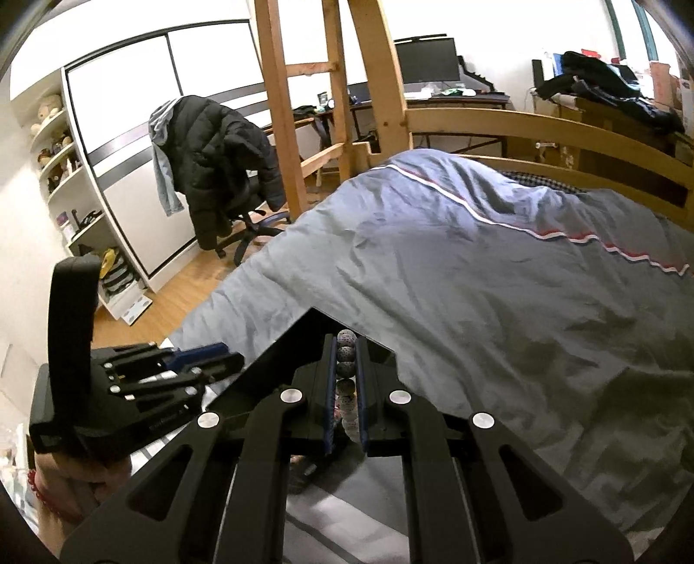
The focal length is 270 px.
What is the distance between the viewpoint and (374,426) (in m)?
0.066

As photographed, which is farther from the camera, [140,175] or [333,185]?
[333,185]

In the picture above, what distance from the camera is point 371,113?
1680mm

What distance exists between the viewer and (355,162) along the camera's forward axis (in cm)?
83.2

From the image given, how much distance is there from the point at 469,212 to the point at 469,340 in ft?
0.880

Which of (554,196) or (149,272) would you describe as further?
(149,272)

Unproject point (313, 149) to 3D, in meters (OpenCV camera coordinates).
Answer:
(-0.306, -1.194, 2.224)

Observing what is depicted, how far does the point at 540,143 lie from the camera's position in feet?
3.689

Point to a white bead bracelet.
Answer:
(346, 360)

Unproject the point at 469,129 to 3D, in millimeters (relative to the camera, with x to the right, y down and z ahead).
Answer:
(334, -413, 595)

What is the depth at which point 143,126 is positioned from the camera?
4.144ft

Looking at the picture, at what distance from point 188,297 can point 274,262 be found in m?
1.382

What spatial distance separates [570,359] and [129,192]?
220.5cm

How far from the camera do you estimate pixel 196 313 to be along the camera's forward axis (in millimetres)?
361

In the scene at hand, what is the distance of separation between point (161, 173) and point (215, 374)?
4.657ft

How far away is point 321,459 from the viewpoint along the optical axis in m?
0.209

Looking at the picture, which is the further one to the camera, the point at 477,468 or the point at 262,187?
the point at 262,187

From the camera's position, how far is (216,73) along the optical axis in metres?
1.565
